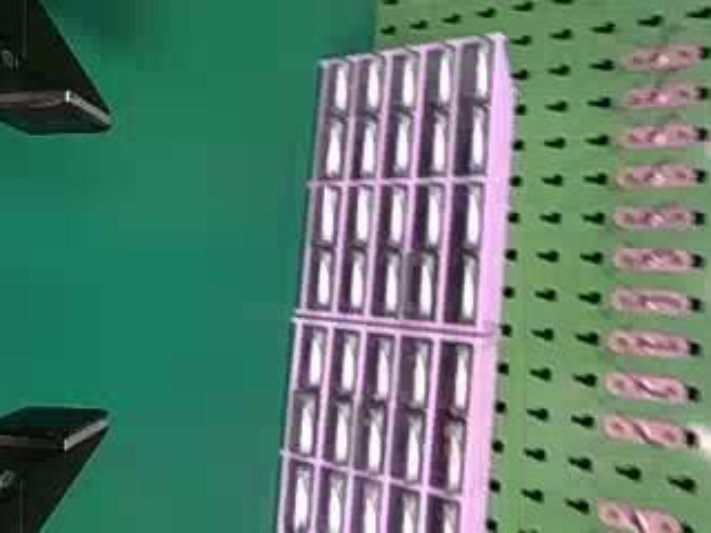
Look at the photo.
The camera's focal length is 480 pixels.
- Distance from the spot at pixel 245,476 to the spot at pixel 221,147 (cm)? A rough figure will do. Answer in a sentence.
- The actual distance between the spot at pixel 221,147 and the spot at pixel 245,476 is close to 35 centimeters.
- What is the true 3D distance from the spot at pixel 169,469 to the spot at pixel 372,123 (cm)? A rough figure will do. Answer in a sentence.
- Taking depth into account, the spot at pixel 169,469 and the spot at pixel 372,123 are 43 centimeters apart.
- Distance of the spot at pixel 347,78 from the lens (cm)? A rough figure will do. Answer in a sentence.
- The spot at pixel 347,78 lies at roughly 59 centimeters from the camera.
- In this image, which is closer: the spot at pixel 245,476 or the spot at pixel 169,469? Answer in a sentence.
- Looking at the spot at pixel 245,476 and the spot at pixel 169,469, the camera sits closer to the spot at pixel 169,469.
